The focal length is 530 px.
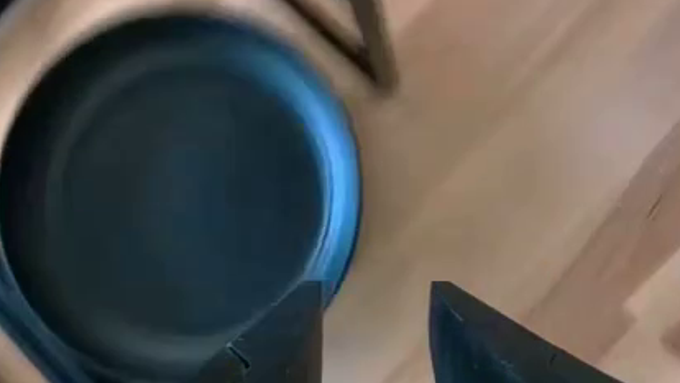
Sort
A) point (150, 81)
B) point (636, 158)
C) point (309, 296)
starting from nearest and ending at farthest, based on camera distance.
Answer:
point (309, 296) < point (636, 158) < point (150, 81)

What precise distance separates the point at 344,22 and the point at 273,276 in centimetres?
14.3

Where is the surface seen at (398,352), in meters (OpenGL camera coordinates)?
(0.030, -0.085, -0.277)

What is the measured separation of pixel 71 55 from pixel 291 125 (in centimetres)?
12.3

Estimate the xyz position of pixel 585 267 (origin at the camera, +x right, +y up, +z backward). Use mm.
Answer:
(125, -39, -269)

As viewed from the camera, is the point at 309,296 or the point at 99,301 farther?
the point at 99,301

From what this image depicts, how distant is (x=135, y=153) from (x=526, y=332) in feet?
0.87

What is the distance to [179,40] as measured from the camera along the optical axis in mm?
289

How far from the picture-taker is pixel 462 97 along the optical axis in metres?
0.28

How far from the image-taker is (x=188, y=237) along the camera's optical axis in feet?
0.96

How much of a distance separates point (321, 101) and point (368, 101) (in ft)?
0.10

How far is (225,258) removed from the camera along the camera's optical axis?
28.8 cm

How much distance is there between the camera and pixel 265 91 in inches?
11.26

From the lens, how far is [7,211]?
0.946 feet

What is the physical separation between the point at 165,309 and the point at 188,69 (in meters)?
0.13

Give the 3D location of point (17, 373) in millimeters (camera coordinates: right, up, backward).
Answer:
(-183, -104, -293)

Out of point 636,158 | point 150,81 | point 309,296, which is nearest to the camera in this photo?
point 309,296

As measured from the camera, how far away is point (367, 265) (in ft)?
0.93

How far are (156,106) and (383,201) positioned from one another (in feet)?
0.45

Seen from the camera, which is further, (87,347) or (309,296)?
(87,347)

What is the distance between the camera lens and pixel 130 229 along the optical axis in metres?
0.29

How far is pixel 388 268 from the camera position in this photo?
28.1cm

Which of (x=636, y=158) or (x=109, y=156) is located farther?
(x=109, y=156)
